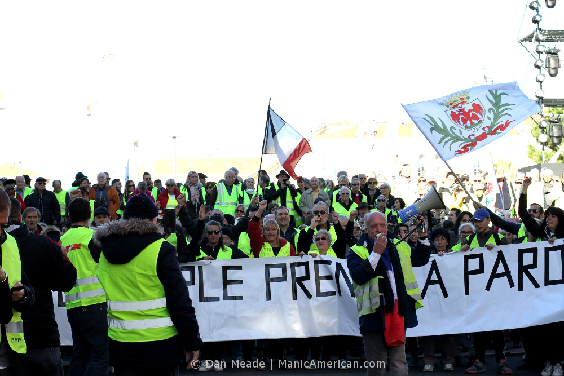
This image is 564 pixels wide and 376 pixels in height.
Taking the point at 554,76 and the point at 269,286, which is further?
the point at 554,76

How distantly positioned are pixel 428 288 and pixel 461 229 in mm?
1259

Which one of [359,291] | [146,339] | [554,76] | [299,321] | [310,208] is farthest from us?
[554,76]

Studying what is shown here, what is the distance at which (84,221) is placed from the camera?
7.23 meters

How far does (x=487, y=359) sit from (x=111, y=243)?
7041 mm

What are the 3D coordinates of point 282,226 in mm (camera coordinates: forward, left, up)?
(11016, -5, -624)

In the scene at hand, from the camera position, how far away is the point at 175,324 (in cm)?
492

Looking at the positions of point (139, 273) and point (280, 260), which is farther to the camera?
point (280, 260)

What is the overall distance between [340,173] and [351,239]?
5.50 meters

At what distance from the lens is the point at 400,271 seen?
21.9ft

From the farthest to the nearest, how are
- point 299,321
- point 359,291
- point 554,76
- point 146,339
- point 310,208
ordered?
point 554,76, point 310,208, point 299,321, point 359,291, point 146,339

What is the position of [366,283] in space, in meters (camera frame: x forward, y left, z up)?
(6.63, -0.82, -0.93)

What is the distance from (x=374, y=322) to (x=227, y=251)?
3.87m

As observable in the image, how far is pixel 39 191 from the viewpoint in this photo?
15.2 meters

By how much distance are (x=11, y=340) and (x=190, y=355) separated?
473cm

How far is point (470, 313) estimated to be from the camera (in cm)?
952

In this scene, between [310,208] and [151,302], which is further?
[310,208]

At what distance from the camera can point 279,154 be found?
12.1 meters

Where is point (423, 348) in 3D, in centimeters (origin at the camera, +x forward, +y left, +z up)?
(948, -196, -222)

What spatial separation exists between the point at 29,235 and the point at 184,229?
233 inches

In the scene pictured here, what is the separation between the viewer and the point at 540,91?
20438mm

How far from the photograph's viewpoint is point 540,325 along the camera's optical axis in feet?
30.6

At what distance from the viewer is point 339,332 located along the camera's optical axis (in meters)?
9.48
